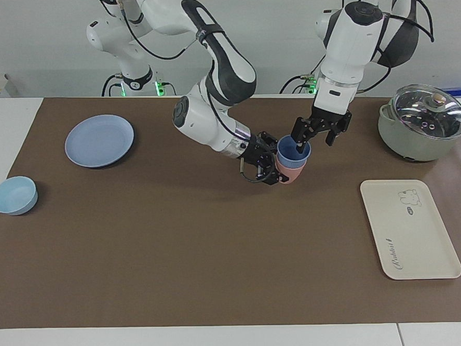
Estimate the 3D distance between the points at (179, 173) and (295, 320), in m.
0.548
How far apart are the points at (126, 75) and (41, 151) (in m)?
0.422
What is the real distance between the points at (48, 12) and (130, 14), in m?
0.852
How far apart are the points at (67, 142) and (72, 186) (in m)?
0.166
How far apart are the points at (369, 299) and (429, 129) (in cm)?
54.4
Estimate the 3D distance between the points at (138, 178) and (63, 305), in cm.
39.6
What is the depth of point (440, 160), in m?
1.077
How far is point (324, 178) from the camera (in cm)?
103.8
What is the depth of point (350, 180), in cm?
102.8
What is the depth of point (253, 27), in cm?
169.7
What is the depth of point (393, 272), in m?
0.855
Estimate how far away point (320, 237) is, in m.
0.920
